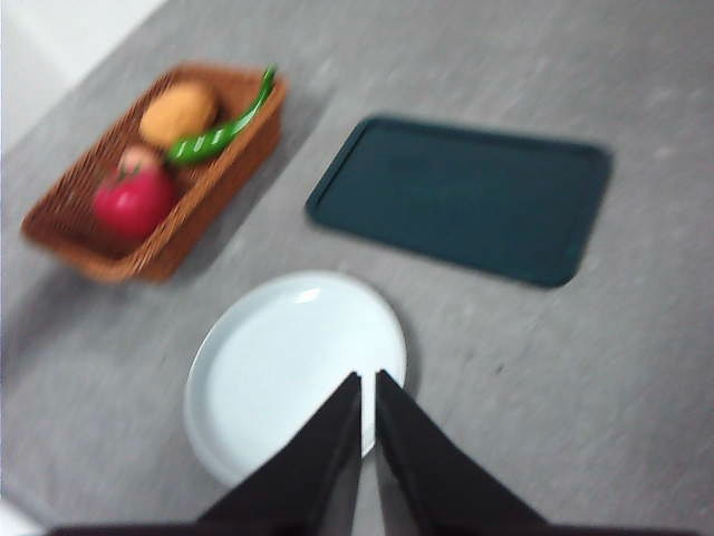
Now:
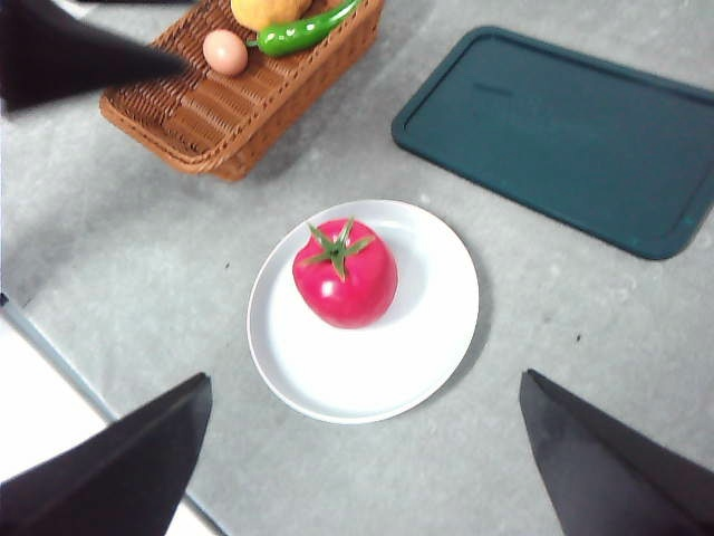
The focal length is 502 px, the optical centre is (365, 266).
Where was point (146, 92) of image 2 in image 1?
[67, 213]
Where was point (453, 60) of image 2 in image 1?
[352, 145]
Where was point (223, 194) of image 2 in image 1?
[152, 295]
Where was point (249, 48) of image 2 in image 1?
[166, 159]
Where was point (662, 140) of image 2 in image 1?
[537, 185]
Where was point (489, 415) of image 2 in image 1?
hidden
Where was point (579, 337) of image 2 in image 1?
[501, 368]
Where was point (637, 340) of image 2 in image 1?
[549, 360]
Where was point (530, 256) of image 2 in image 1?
[445, 302]
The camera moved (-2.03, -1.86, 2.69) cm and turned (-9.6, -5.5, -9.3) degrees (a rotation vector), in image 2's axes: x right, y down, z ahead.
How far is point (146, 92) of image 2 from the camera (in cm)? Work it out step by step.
Same point in image 1: (67, 213)
Lens distortion: small
With the camera's turn undone = (67, 213) rotated by (9.6, 5.5, 9.3) degrees = (137, 87)
Disparity in x = 137 - 146 = -9 px, too small to triangulate
Depth by eye ≈ 54.1 cm
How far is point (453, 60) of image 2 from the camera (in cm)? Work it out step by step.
Same point in image 1: (352, 145)
Lens distortion: small
With the camera's turn undone = (352, 145) rotated by (9.6, 5.5, 9.3) degrees = (429, 54)
Disparity in x = 429 - 453 = -24 px
Pixels from centre = 429 - 365 = 64 px
Depth = (focal length · move right - pixels from centre · move ahead) / disparity = (502 · (-2.03) - 64 · 2.69) / (-24) = (-1019.06 - 172.16) / (-24) = -1191.22 / (-24) = 49.6 cm
